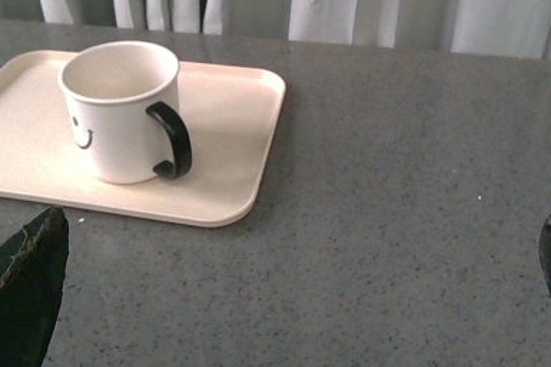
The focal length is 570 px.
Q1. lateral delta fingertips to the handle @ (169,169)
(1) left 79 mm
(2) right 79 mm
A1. 1

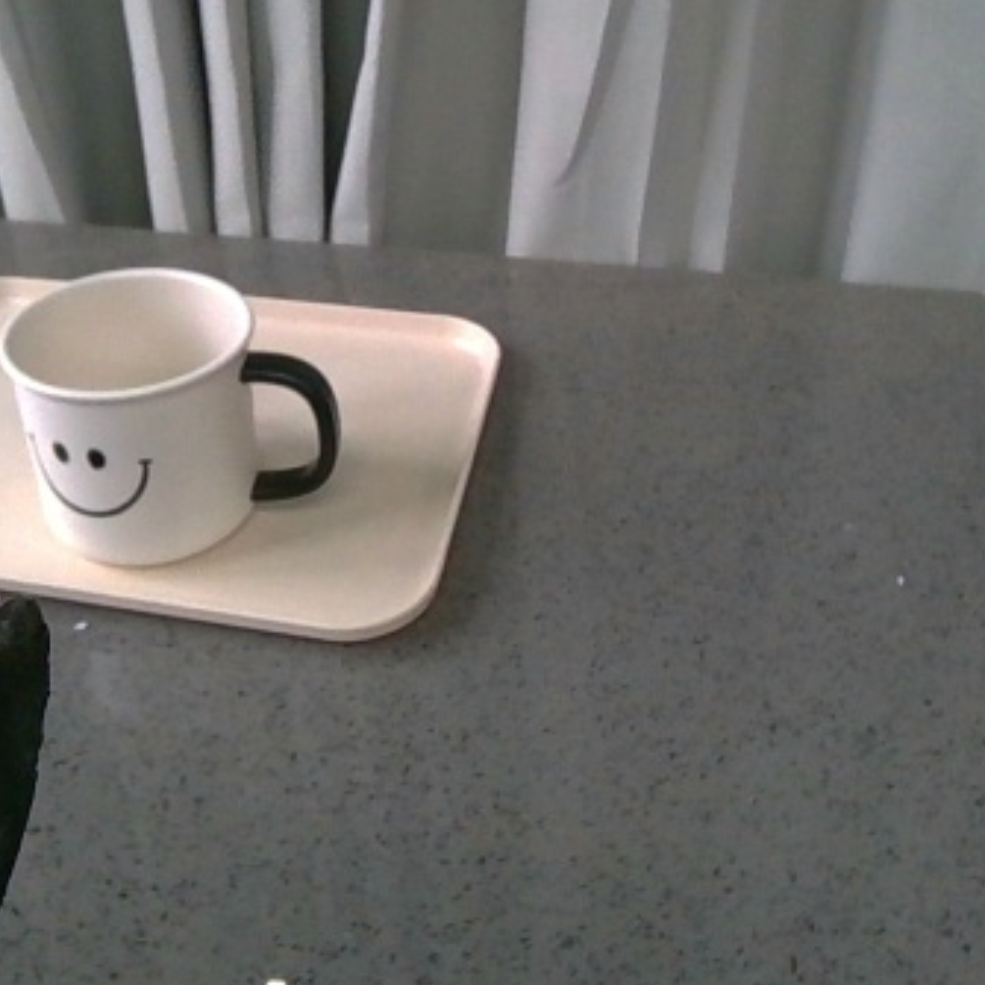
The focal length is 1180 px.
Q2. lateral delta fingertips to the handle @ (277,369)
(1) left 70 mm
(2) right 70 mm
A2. 1

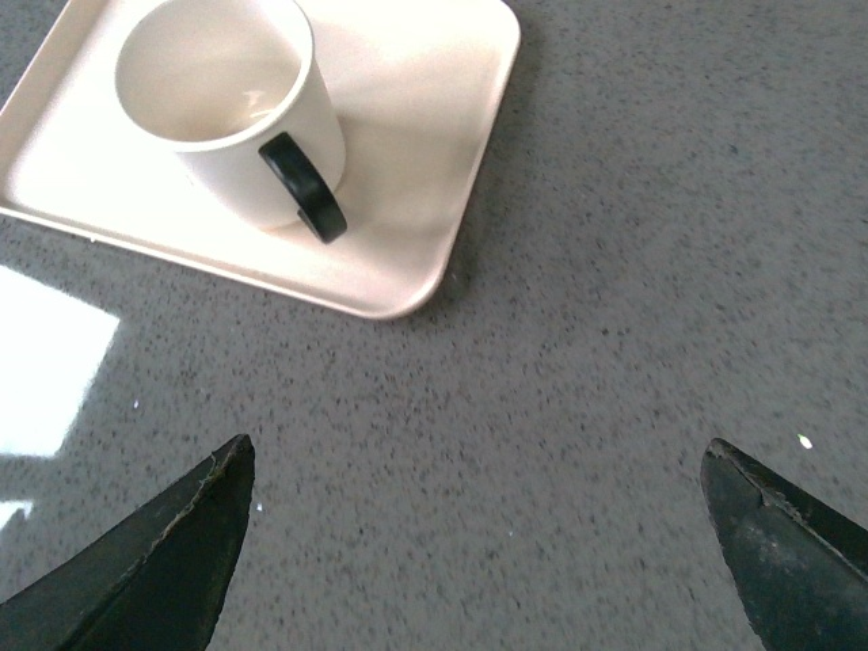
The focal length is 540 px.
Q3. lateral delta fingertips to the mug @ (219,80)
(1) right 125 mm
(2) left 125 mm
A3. 2

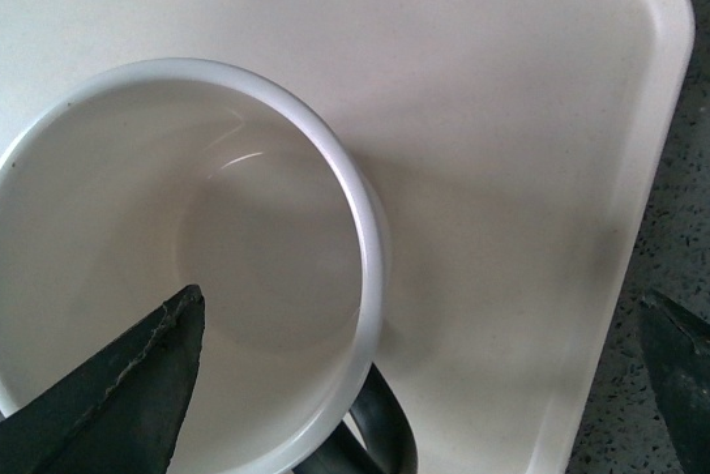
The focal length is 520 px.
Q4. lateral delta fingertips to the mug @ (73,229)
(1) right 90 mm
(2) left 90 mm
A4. 2

